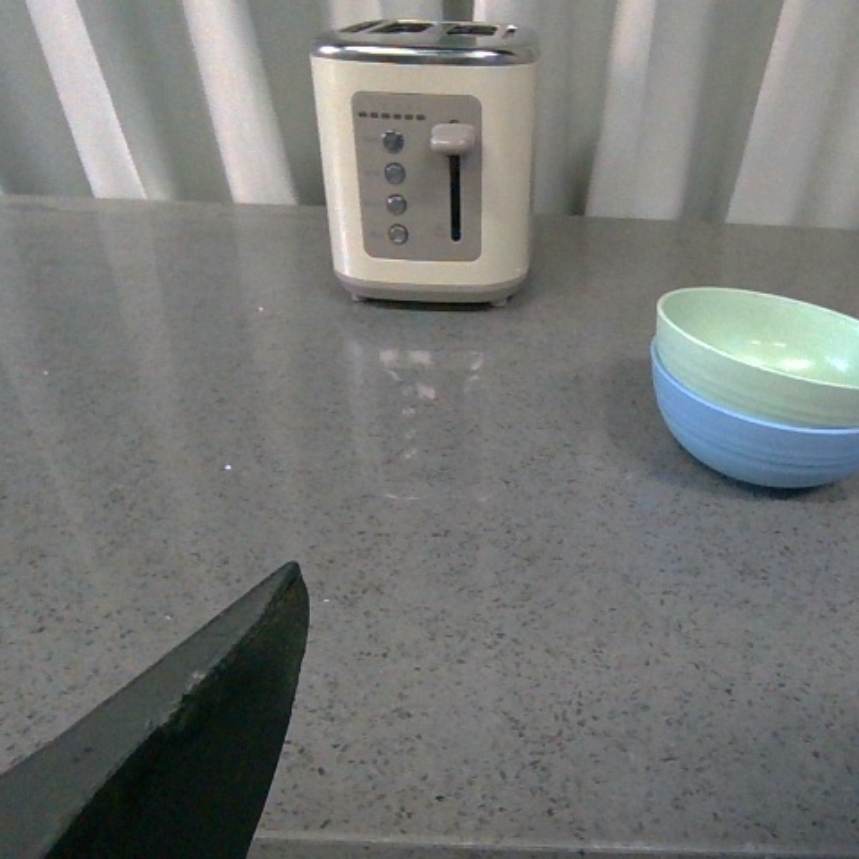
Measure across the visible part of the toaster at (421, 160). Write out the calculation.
Real span ≈ 14.3 cm
Endpoints: (323, 157), (530, 164)
Span in the image = √((530 − 323)² + (164 − 157)²) = 207 px
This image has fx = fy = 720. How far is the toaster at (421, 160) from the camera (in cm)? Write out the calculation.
Depth = focal length × real span / span in the image = 720 × 14.3 / 207 = 49.7 cm
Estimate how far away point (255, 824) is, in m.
0.086
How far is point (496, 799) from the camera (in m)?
0.225
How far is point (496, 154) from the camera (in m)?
0.481
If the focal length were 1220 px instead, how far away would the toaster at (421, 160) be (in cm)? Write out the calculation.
Depth = focal length × real span / span in the image = 1220 × 14.3 / 207 = 84.3 cm
